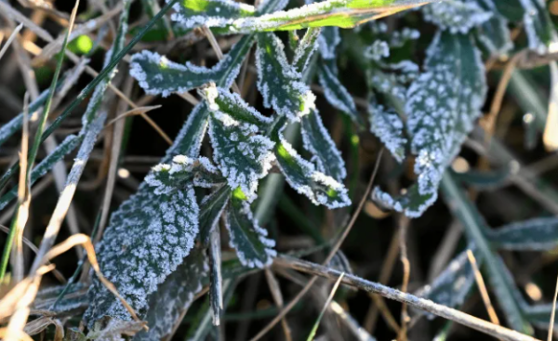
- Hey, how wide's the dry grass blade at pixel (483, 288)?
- 0.002 m
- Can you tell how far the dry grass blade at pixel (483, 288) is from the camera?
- 0.221 m
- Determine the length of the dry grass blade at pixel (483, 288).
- 0.020 m
